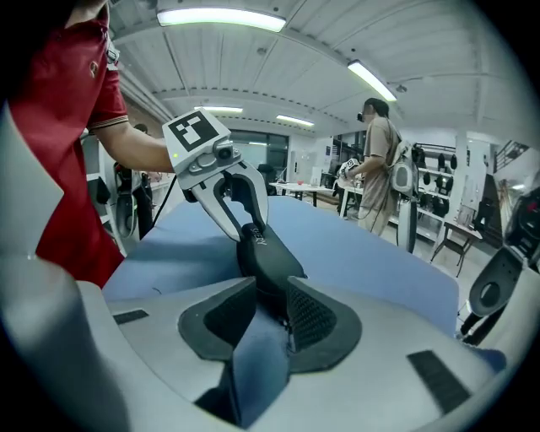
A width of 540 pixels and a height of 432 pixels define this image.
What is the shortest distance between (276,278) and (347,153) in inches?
224.95

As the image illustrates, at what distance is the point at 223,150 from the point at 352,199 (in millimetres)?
3779

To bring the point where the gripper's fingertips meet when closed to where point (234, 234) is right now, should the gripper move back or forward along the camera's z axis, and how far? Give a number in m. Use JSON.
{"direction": "forward", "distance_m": 0.052}

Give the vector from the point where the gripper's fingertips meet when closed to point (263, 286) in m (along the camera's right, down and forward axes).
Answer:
(-0.002, 0.023, 0.017)

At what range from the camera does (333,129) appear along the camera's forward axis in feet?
13.34

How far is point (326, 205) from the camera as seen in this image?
12.013ft

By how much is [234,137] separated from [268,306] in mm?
5527

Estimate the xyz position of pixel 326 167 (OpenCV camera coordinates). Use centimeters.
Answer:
(228.5, -194.3, 485.7)

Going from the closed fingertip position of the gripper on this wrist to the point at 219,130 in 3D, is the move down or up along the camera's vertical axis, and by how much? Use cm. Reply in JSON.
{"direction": "up", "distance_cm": 17.3}

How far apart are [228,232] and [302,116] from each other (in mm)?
4845

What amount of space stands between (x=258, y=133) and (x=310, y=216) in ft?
17.33

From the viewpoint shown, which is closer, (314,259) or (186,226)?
(314,259)

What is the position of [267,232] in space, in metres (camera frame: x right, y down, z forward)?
(-0.007, 0.026, 0.180)

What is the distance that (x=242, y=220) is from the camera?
1.283 feet

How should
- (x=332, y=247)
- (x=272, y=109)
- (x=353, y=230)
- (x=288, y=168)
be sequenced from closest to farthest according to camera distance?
(x=332, y=247), (x=353, y=230), (x=272, y=109), (x=288, y=168)

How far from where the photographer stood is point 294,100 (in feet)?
9.01

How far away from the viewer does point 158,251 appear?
0.649 ft

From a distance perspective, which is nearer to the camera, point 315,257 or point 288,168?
point 315,257

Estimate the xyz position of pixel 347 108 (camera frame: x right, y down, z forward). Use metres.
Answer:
(2.056, -2.892, 2.559)

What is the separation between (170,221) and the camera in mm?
331

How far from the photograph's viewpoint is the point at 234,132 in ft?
14.44

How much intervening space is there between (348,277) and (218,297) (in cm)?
20.1

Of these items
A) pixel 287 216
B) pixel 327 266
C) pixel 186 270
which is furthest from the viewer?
pixel 287 216

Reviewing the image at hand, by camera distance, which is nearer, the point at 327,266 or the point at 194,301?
the point at 194,301

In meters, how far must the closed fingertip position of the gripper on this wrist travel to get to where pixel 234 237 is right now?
0.07

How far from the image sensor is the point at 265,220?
7.03 inches

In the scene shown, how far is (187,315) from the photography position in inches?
1.75
